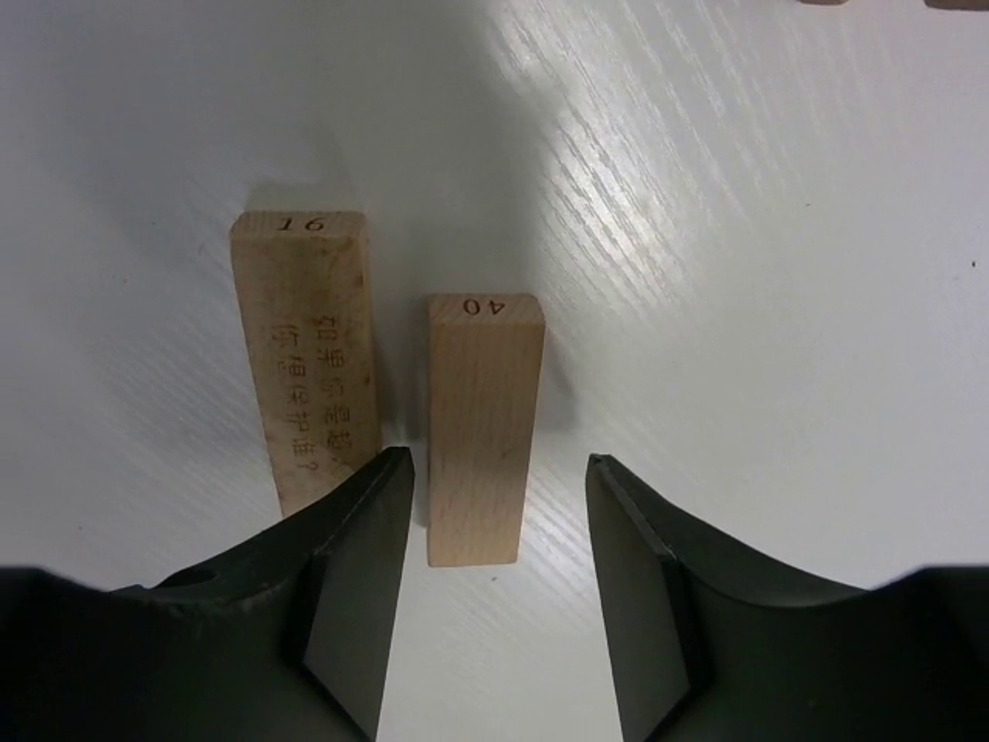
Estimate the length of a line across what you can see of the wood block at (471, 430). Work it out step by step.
Real span ≈ 2.4 cm
Edges: (431, 430), (533, 431)
Span in the image = √((533 - 431)² + (431 - 430)²) = 102 px
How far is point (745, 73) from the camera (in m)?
0.12
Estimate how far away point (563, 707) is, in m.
0.24
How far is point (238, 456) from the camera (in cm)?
15.1
